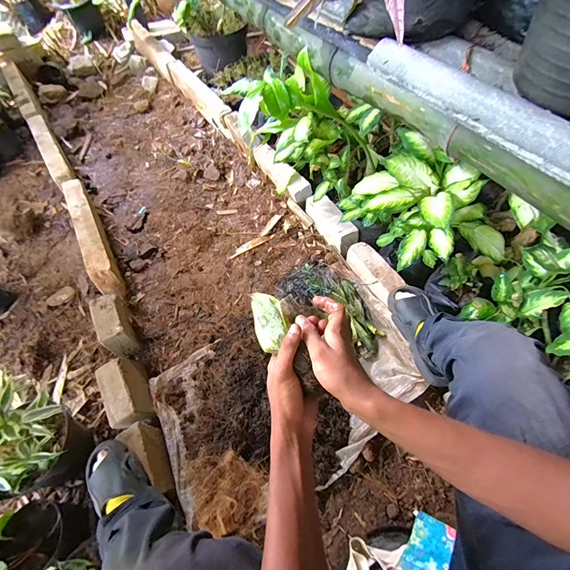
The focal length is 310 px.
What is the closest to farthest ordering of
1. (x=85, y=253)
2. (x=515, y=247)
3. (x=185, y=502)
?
(x=185, y=502) → (x=515, y=247) → (x=85, y=253)

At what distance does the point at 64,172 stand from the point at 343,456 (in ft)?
5.38

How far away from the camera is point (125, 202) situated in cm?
150.8

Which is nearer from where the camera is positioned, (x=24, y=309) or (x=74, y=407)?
(x=74, y=407)

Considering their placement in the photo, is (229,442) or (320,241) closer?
(229,442)

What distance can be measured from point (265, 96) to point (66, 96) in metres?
2.10

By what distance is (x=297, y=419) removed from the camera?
357 mm

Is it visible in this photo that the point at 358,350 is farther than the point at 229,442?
Yes

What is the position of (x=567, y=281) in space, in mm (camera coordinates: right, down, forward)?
(669, -9, 729)

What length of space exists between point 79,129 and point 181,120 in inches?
24.17

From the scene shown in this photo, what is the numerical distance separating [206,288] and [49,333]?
0.59 metres

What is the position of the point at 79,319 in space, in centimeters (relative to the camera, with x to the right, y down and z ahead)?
(-79.4, 13.2, 119.1)

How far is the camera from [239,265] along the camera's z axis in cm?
125.9

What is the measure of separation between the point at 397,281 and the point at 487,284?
0.921ft

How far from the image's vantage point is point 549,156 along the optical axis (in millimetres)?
307

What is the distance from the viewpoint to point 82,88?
2.08m

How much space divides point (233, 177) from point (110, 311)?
910mm

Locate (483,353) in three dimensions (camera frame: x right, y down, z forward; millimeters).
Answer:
(237, 82, 369)

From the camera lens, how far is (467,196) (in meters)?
0.78

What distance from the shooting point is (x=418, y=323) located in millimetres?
835

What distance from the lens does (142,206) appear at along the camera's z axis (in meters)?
1.48

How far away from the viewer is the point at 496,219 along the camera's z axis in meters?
1.01

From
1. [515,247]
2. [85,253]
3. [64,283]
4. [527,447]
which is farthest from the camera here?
[64,283]
